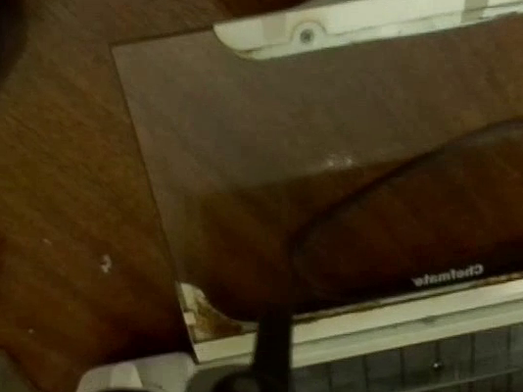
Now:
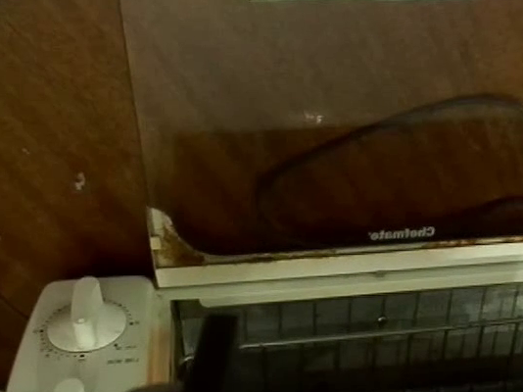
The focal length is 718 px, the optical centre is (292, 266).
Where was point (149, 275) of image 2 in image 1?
[188, 351]
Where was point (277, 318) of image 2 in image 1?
[327, 378]
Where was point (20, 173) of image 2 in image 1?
[44, 264]
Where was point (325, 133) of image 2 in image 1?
[353, 181]
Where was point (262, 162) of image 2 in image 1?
[291, 219]
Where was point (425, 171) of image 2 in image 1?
[464, 205]
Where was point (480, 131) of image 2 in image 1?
[518, 157]
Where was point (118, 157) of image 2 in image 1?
[142, 234]
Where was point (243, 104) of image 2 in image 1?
[263, 163]
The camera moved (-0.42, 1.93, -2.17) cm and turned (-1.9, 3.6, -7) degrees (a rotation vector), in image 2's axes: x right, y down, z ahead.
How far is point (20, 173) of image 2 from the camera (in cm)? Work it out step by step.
Same point in image 1: (44, 264)
Lens distortion: small
With the camera's turn undone = (44, 264) rotated by (1.9, -3.6, 7) degrees = (-4, 206)
Disparity in y = 206 - 173 = 33 px
Pixels from centre = 206 - 266 = -60 px
Depth = (focal length · move down - pixels from centre · move ahead) / disparity = (718 · 1.93 - (-60) · (-2.17)) / 33 = (1385.74 - 130.2) / 33 = 1255.54 / 33 = 38.0 cm
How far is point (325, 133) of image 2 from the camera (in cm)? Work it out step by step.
Same point in image 1: (353, 181)
Lens distortion: small
With the camera's turn undone = (353, 181) rotated by (1.9, -3.6, 7) degrees = (319, 163)
Disparity in y = 163 - 133 = 30 px
Pixels from centre = 163 - 266 = -103 px
Depth = (focal length · move down - pixels from centre · move ahead) / disparity = (718 · 1.93 - (-103) · (-2.17)) / 30 = (1385.74 - 223.51) / 30 = 1162.23 / 30 = 38.7 cm
